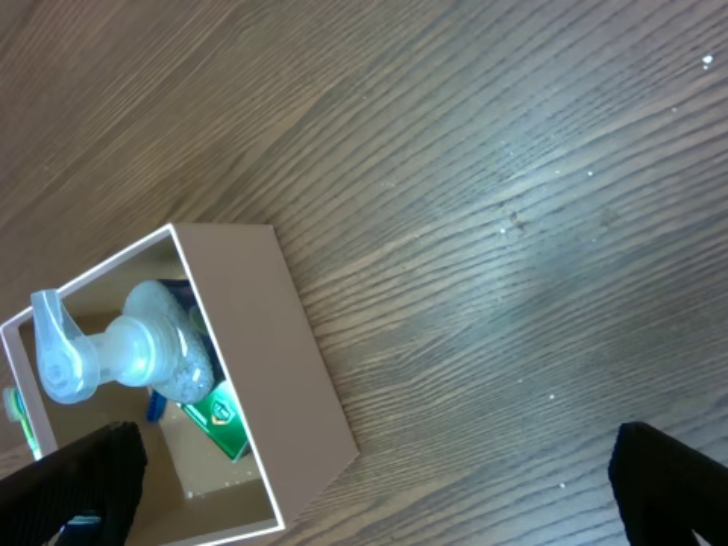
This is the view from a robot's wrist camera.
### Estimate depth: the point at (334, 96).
Depth: 35.3 cm.

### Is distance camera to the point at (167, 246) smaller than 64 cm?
yes

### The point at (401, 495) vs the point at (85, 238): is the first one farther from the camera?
no

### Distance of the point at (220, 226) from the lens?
That's 32.8 cm.

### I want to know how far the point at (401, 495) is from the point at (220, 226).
Approximately 22.8 cm.

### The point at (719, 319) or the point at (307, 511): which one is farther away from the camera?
That's the point at (307, 511).

